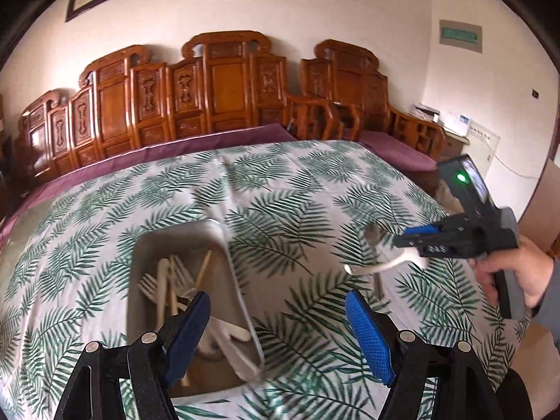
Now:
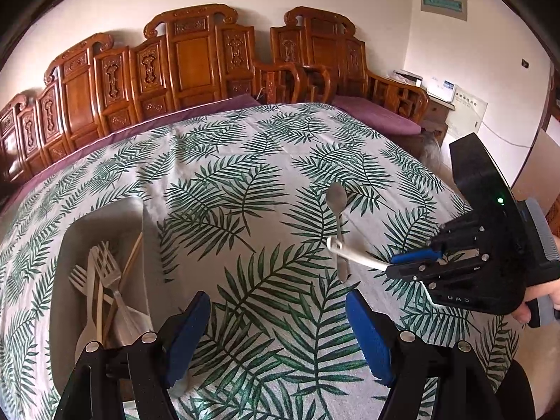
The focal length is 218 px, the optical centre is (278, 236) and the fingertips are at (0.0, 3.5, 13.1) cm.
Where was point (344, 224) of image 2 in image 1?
[378, 256]
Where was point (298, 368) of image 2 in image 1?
[349, 362]
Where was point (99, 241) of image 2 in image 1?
[168, 255]
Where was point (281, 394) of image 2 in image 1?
[336, 382]
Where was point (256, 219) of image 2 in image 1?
[311, 249]
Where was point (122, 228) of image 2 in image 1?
[192, 245]
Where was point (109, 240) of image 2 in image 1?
[177, 255]
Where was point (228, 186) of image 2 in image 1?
[284, 218]
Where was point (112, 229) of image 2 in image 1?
[181, 245]
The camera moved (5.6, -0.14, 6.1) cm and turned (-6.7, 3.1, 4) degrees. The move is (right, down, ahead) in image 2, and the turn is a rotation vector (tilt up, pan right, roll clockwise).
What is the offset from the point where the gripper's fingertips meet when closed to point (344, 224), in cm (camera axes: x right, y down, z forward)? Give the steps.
Match in image 1: (378, 256)
Lens distortion: too large to triangulate
Depth ≈ 25.8 cm
Right of the camera ≈ 8.1 cm
Down from the camera ≈ -1.5 cm
Offset = (right, down, depth) - fingertips = (8.1, -1.5, 25.8) - (0.0, 3.5, 13.1) = (8.1, -5.0, 12.7) cm
Would the fingertips close on that exact spot? no
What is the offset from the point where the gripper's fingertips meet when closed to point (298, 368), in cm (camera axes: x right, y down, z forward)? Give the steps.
Match in image 1: (349, 362)
Lens distortion: too large to triangulate
Depth ≈ 15.2 cm
Right of the camera ≈ 1.6 cm
Down from the camera ≈ 10.6 cm
Offset = (right, down, depth) - fingertips = (1.6, 10.6, 15.2) - (0.0, 3.5, 13.1) = (1.6, 7.1, 2.1) cm
Would the fingertips close on that exact spot? no
